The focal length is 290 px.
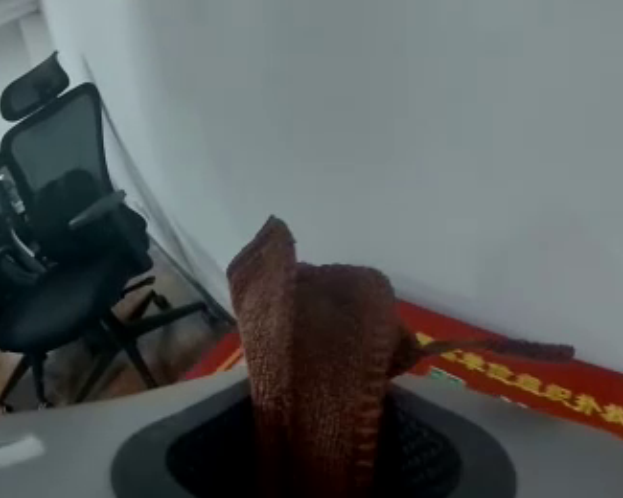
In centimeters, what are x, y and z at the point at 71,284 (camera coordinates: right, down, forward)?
(-66.3, 10.3, 67.7)

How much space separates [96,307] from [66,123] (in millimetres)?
630

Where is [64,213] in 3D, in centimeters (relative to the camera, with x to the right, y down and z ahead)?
(-81.7, -10.9, 79.3)

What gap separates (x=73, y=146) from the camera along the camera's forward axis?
0.76m

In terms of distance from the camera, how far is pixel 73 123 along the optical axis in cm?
74.1

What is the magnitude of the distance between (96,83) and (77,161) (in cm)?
25.8

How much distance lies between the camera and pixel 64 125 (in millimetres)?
741

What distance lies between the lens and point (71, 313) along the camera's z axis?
0.59 meters

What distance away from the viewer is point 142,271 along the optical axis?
0.78 metres

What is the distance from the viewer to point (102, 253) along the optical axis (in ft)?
2.43

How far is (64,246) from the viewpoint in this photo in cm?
80.1

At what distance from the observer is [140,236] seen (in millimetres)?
799

